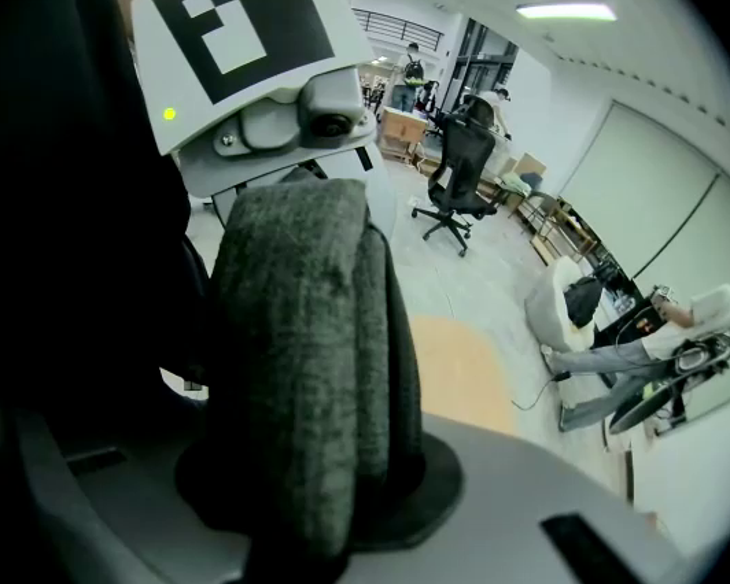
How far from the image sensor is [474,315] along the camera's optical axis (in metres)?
1.447

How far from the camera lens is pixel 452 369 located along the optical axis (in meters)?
0.628

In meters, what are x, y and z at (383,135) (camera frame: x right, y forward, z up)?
(0.353, 2.761, 2.370)

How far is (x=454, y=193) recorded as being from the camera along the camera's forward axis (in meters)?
1.501

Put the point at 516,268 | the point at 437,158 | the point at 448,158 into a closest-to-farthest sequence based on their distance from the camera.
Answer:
1. the point at 448,158
2. the point at 516,268
3. the point at 437,158

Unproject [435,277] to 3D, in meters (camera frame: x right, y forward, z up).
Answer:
(0.533, 1.561, 0.108)

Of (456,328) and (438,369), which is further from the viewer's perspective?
(456,328)

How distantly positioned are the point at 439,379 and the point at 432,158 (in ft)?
11.639

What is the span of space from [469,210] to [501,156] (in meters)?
2.927

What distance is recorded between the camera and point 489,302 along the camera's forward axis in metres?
1.586

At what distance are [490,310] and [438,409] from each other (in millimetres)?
1270

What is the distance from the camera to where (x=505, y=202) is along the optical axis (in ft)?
10.553

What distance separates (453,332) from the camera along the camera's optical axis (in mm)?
714

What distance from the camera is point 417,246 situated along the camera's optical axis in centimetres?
173.6

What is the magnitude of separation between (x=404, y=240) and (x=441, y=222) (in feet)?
1.399

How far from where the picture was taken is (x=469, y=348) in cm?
69.6

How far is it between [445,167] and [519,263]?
4.807 feet

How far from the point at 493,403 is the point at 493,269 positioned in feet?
5.335

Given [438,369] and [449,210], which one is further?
[449,210]

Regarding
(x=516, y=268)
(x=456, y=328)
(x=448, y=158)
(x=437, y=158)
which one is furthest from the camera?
(x=437, y=158)

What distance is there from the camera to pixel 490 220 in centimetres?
260.8

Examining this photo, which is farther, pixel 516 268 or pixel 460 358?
pixel 516 268

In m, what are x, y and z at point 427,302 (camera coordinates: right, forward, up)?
(0.418, 1.391, -0.068)
